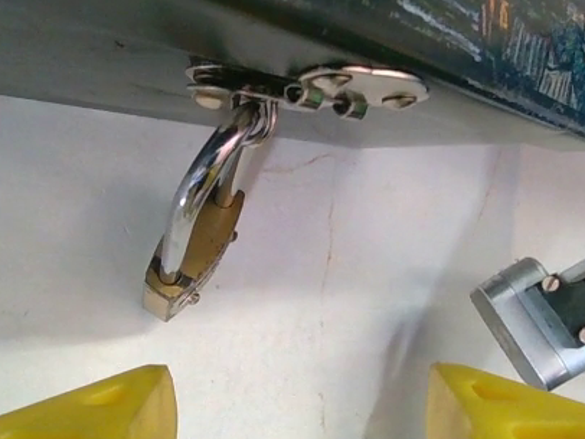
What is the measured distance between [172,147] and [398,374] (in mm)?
147

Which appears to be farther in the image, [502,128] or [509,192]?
[509,192]

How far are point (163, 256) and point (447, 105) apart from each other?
56 mm

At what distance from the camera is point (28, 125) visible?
0.117 m

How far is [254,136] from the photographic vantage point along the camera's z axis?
3.37 inches

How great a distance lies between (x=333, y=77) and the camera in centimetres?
6.7

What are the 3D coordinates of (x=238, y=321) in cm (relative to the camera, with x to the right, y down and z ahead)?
(-1.6, 3.0, 16.7)

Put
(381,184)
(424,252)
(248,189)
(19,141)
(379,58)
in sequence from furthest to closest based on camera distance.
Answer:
(424,252) > (381,184) > (248,189) > (19,141) > (379,58)

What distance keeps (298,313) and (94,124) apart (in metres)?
0.093

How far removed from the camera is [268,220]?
0.571ft

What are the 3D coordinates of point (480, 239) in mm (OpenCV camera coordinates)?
(98, 10, 297)

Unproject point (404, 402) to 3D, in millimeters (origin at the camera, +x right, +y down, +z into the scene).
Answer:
(47, 77, 246)

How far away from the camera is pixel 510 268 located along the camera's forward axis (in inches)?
7.93

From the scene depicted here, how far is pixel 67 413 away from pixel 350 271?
14.3 cm

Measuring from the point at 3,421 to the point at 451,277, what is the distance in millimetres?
230

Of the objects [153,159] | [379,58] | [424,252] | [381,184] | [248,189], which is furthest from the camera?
[424,252]

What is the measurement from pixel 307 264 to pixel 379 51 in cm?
13.1

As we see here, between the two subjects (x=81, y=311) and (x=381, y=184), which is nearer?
(x=81, y=311)

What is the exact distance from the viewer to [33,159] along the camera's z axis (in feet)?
0.388

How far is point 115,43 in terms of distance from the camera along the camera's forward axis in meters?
0.061

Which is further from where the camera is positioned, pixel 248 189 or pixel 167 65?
pixel 248 189

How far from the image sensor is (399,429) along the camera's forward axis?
24.4cm

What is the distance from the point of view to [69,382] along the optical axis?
128mm
